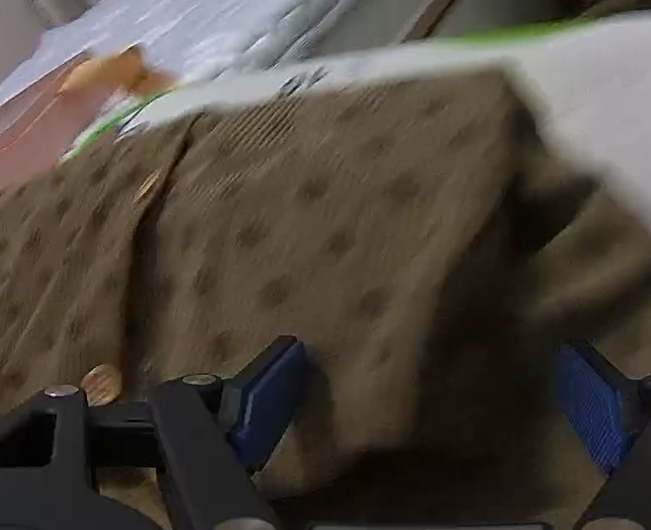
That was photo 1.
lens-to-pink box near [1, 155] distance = 59 centimeters
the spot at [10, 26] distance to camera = 246 centimeters
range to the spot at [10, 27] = 246 centimeters
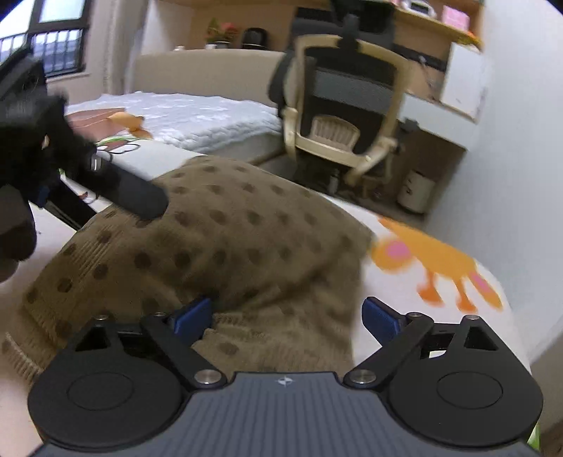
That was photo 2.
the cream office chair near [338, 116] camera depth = 97 centimeters
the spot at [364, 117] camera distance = 93 centimeters
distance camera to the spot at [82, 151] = 8 centimeters
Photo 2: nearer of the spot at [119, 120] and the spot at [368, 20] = The spot at [119, 120]
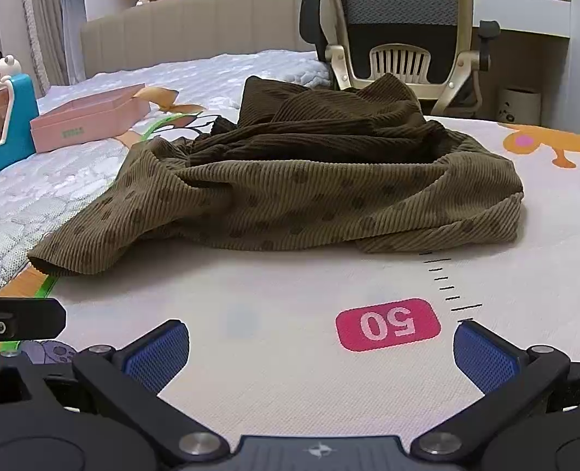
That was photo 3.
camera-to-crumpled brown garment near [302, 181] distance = 27 centimeters
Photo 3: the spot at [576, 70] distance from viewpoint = 116 centimeters
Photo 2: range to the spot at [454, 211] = 114 centimeters
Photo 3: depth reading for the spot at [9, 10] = 200 centimeters
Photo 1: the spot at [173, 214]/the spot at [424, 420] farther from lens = The spot at [173, 214]
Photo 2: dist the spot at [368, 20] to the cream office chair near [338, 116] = 43 centimeters
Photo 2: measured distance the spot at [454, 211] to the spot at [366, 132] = 64 centimeters
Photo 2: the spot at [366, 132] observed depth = 95 centimeters
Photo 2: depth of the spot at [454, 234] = 106 centimeters
